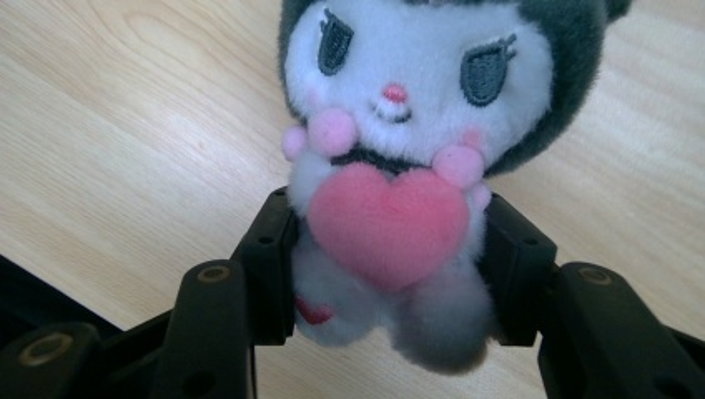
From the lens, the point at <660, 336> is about 5 cm away.
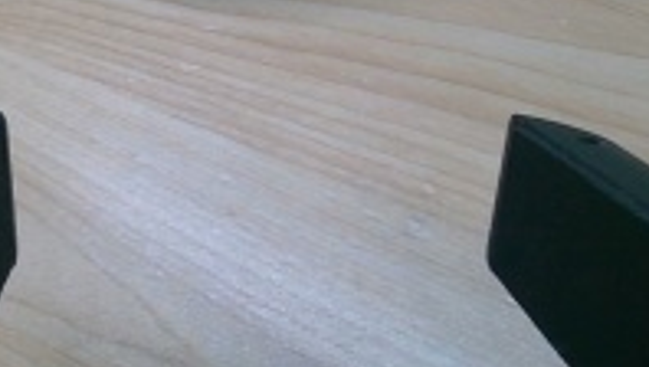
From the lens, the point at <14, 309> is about 13 cm away.
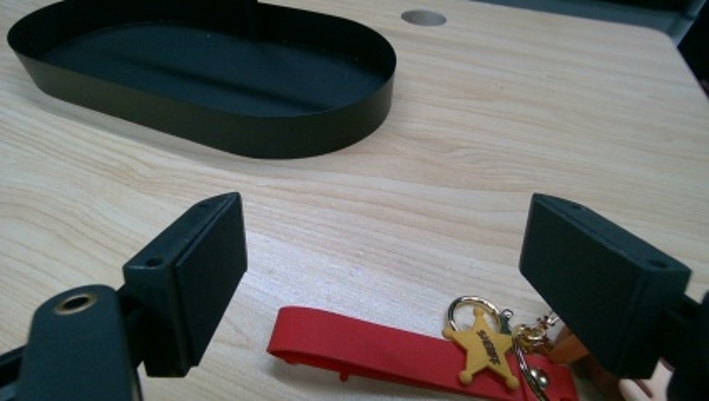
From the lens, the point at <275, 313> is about 15 cm away.
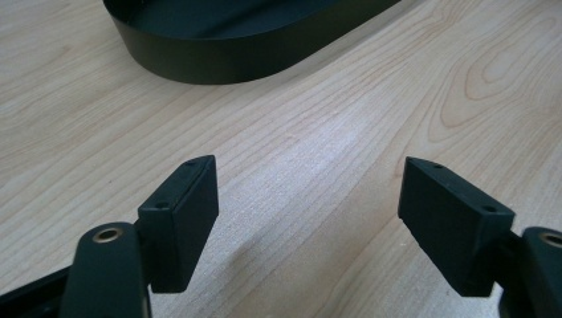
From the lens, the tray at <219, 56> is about 16 cm away.
